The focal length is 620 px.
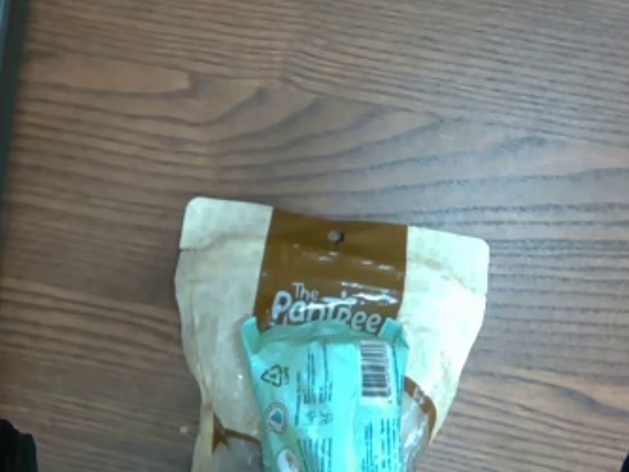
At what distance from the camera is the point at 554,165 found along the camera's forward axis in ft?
1.03

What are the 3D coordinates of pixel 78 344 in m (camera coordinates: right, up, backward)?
(-0.122, -0.056, -0.319)

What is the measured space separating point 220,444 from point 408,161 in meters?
0.17

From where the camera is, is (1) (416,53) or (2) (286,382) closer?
(2) (286,382)

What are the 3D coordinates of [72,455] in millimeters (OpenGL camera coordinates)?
(-125, -114, -318)

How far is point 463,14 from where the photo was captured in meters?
0.32

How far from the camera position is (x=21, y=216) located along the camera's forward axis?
1.053ft

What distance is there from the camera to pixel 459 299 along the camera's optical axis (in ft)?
0.99

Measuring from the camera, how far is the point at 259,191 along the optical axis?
318 millimetres

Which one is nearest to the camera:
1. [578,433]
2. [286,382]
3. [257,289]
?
[286,382]

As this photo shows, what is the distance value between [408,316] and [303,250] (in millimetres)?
60

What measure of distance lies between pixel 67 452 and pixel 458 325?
0.692 feet

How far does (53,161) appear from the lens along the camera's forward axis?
321mm

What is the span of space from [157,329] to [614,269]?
237 millimetres

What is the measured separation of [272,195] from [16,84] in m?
0.15

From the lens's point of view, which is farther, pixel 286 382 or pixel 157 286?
pixel 157 286

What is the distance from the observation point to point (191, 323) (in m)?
0.30

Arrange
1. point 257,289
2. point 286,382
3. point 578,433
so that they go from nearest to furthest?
1. point 286,382
2. point 257,289
3. point 578,433

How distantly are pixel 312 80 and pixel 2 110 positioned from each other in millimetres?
153

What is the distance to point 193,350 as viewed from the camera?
301 mm

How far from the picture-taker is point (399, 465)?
0.867ft

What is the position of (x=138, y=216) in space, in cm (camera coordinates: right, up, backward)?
(-9.1, 1.0, -31.9)
